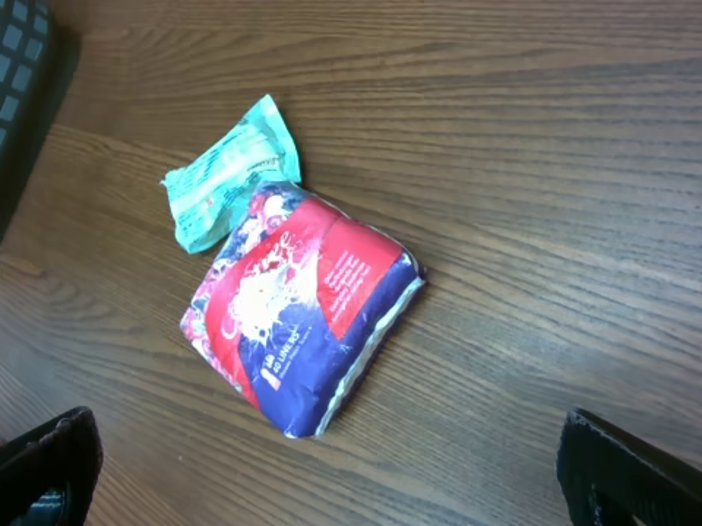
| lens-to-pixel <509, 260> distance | 29.3 cm |
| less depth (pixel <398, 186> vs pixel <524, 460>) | pixel <524, 460> |
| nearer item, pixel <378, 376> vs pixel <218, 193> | pixel <378, 376> |
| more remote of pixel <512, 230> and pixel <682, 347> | pixel <512, 230> |
